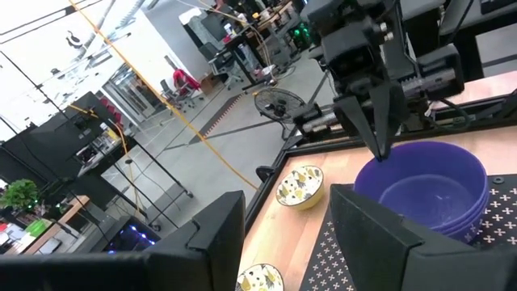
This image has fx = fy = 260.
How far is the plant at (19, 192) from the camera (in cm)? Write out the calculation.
Physical size ≈ 23.9 cm
Edge pixels: (19, 179), (19, 208)
Apparent size = 208 - 179 = 29 px
Distance from the camera = focal length · physical size / apparent size = 260 · 23.9 / 29 = 214.3 cm
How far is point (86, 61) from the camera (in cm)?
477.0
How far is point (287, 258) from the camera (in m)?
0.529
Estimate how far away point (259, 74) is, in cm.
455.7
